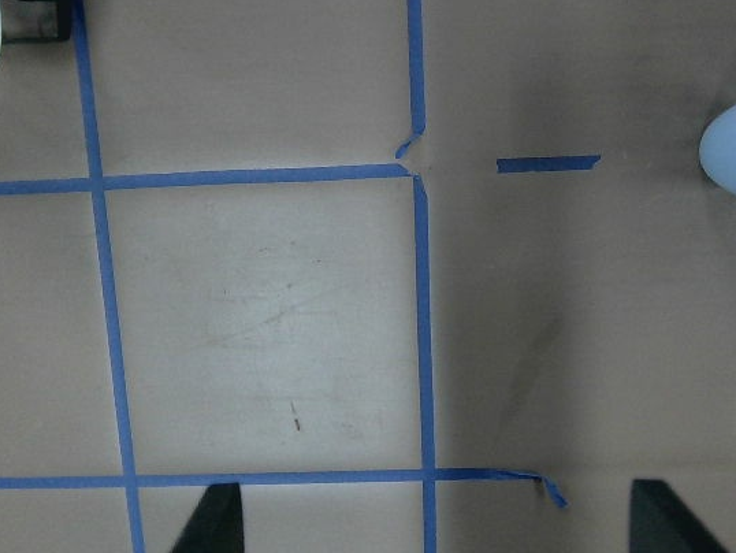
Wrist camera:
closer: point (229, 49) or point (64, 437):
point (229, 49)
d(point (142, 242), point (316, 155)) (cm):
14.9
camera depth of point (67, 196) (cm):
48.2
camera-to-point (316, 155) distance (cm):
46.2
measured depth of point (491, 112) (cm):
44.7
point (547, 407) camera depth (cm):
48.8
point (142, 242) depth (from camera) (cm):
48.6
